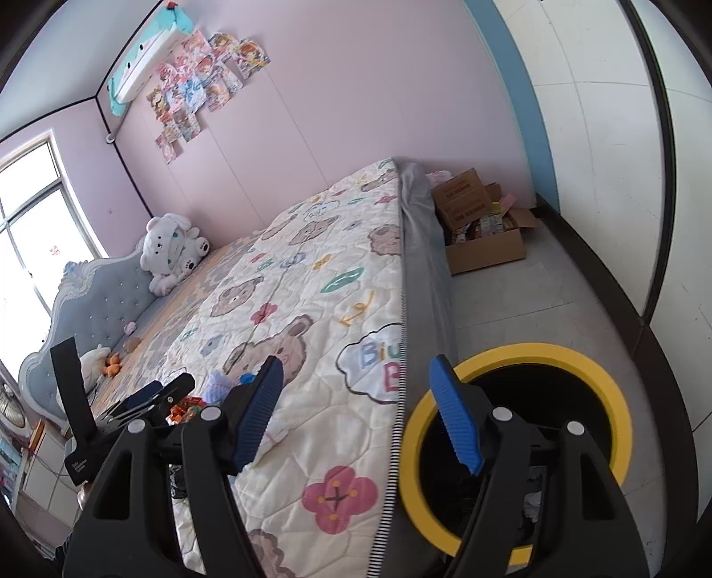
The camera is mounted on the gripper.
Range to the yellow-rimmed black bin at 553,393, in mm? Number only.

282

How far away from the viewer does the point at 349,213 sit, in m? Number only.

1.041

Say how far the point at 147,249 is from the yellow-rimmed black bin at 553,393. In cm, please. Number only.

248.2

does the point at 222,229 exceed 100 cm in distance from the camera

Yes.

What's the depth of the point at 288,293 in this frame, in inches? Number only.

27.5

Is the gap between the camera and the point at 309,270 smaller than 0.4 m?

No.

